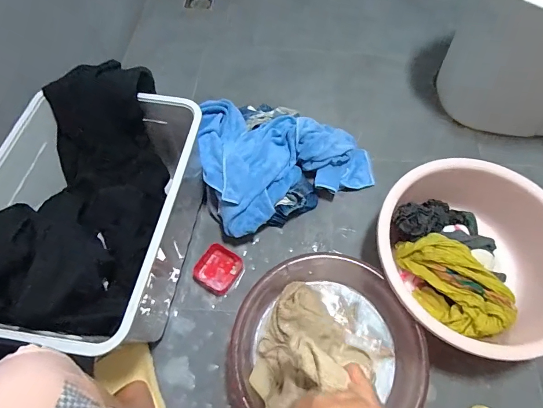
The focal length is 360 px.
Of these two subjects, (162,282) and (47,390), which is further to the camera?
(162,282)

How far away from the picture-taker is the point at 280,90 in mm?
1078

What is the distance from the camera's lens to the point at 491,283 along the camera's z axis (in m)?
0.673

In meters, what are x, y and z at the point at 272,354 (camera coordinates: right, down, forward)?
(0.004, 0.280, 0.693)

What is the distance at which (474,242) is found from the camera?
75.9cm

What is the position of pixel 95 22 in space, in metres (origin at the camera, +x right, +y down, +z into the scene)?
(-0.474, -0.492, 0.960)

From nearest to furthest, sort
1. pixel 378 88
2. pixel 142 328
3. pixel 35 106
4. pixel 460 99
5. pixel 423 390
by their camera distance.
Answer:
pixel 423 390 → pixel 35 106 → pixel 142 328 → pixel 460 99 → pixel 378 88

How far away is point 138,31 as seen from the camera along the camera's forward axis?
1.074 m

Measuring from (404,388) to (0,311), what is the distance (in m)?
0.646

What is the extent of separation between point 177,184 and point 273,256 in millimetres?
328

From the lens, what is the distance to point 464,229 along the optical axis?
79.4 cm

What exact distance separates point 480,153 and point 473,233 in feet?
0.966

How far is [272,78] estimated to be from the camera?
109.7 centimetres

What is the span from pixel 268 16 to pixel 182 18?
1.055 ft

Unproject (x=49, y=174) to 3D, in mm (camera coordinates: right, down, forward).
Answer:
(-429, -59, 712)

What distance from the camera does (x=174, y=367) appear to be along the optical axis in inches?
29.17

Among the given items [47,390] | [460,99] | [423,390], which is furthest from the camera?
[460,99]

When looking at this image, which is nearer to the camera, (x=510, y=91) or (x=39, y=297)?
(x=39, y=297)

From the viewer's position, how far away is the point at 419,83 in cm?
103.4

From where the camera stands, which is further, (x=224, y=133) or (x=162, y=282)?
(x=224, y=133)

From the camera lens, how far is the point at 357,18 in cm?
134.8

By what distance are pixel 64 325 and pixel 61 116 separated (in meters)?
0.386

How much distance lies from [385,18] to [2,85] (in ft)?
4.093
